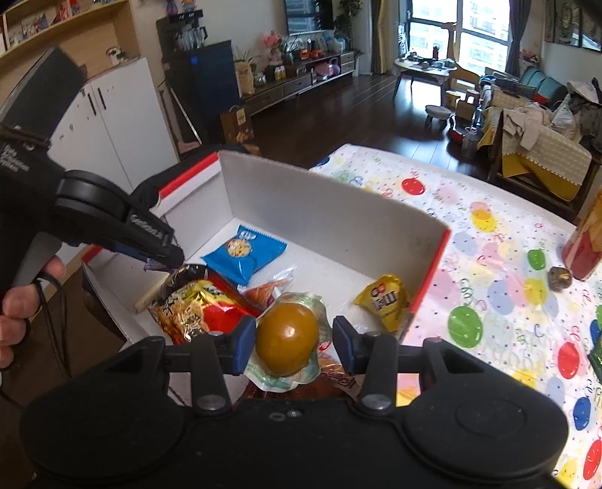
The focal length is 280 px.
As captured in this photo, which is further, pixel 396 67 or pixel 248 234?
pixel 396 67

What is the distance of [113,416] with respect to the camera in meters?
0.044

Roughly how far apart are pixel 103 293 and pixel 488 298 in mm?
405

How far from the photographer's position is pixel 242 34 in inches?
80.12

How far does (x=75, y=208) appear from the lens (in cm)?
9.4

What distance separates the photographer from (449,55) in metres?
2.930

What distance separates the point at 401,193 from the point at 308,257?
194 millimetres

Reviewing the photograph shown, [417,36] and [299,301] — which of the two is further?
[417,36]

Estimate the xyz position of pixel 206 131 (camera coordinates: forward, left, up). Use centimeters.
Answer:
(193.7, 68.0, 95.5)

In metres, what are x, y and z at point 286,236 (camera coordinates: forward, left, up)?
(0.351, 0.010, 0.025)

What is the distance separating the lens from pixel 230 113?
1886 mm

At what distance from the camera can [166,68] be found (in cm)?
162.5

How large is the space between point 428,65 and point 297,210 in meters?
3.392

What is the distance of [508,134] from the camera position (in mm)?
1226

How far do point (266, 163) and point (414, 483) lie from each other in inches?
11.77

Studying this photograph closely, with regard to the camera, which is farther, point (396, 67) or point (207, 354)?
point (396, 67)

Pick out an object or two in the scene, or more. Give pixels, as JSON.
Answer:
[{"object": "small dark wrapped sweet", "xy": [559, 277]}, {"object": "red-and-orange bottle", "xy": [585, 245]}]

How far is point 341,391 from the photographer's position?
197 millimetres
